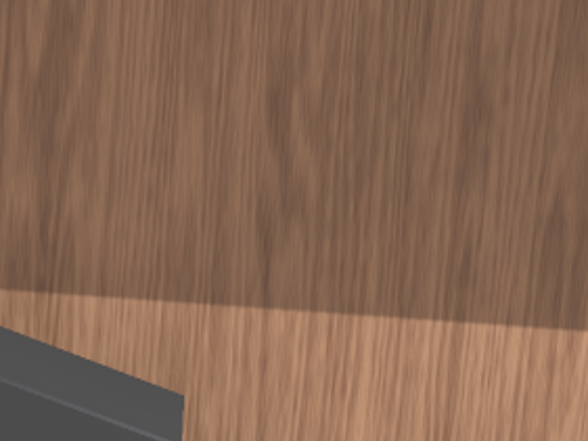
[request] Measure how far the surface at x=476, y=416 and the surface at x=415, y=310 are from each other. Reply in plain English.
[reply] ~3.8 centimeters
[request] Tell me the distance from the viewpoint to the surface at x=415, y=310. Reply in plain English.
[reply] 27.4 centimeters.
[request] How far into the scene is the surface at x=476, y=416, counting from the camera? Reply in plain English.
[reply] I'd say 27.8 centimeters.
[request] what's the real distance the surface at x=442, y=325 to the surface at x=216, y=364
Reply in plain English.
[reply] Looks like 6.8 centimeters.
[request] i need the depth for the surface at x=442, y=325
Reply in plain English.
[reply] 27.5 centimeters from the camera.
